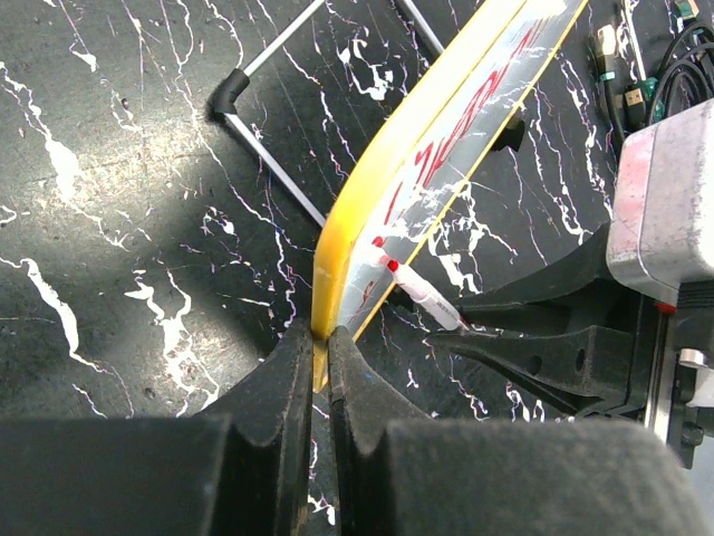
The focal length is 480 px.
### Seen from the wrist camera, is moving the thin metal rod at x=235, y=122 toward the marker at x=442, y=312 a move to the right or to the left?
right

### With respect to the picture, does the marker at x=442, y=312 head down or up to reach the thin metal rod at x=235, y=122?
up

